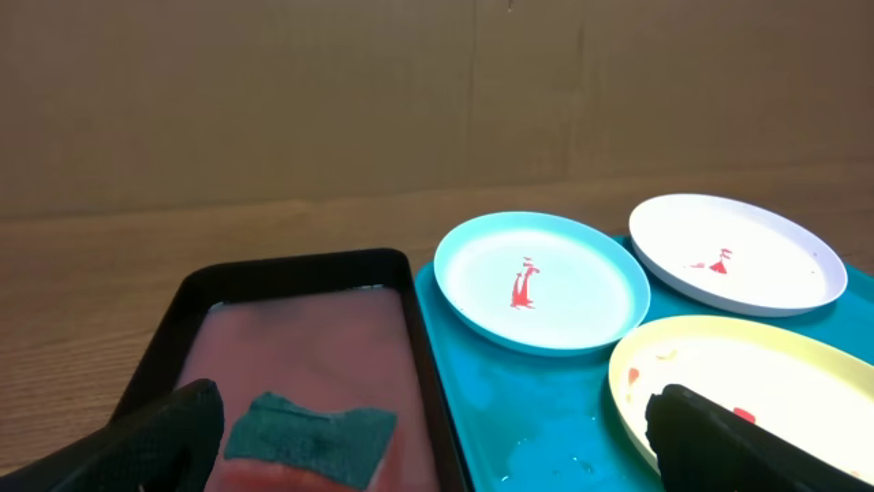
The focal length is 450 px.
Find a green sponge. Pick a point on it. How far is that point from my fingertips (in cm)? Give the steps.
Where the fingertips would meet: pixel (434, 404), depth ≈ 9.5 cm
Green sponge: pixel (332, 444), depth ≈ 24.4 cm
Ahead = object depth - fingertip depth = 24.4 - 9.5 = 14.9 cm
Right of the fingertips ≈ -5.8 cm
Down from the fingertips ≈ 7.5 cm
Distance = √(ahead² + right² + down²) = √(14.9² + (-5.8)² + 7.5²) = 17.7 cm
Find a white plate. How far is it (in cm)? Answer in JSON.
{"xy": [724, 250], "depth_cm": 44.5}
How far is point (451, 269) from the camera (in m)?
0.405
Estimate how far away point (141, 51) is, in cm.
49.4
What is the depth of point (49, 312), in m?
0.394
